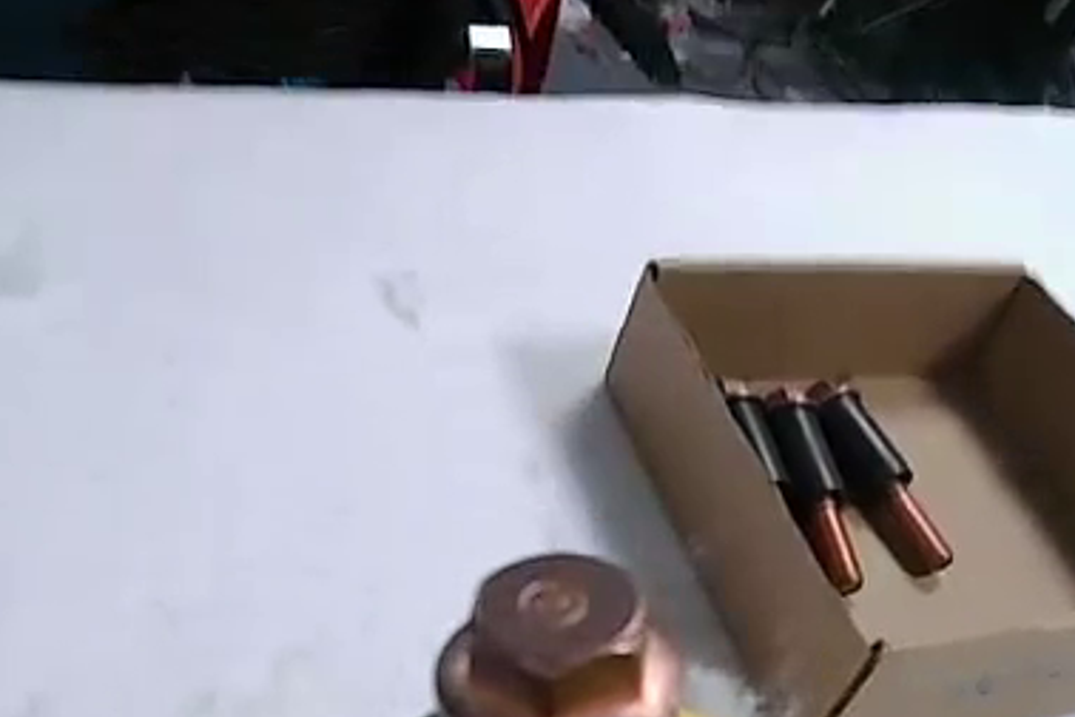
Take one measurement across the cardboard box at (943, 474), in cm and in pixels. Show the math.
True span ≈ 15.3 cm
Edge pixels: (842, 267), (1059, 712)
Span in pixels = √((1059 - 842)² + (712 - 267)²) = 495 px
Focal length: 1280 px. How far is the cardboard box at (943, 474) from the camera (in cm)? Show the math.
Distance = focal length × true span / span in pixels = 1280 × 15.3 / 495 = 39.6 cm
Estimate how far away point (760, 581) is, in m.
0.336
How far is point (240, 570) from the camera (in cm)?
32.1
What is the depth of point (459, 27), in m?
0.791
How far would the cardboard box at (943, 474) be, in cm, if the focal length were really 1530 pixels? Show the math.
Distance = focal length × true span / span in pixels = 1530 × 15.3 / 495 = 47.3 cm
